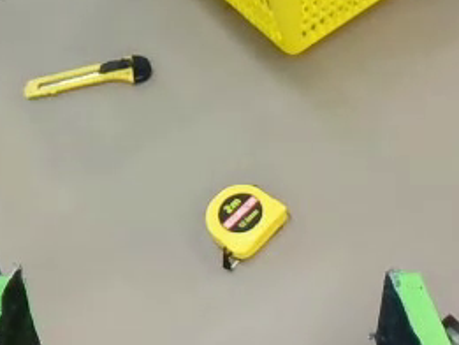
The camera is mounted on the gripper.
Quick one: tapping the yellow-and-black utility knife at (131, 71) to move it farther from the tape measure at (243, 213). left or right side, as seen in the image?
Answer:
right
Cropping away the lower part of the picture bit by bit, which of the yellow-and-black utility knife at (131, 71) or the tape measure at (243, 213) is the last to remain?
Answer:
the yellow-and-black utility knife
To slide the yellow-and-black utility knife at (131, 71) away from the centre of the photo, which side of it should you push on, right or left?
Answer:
right
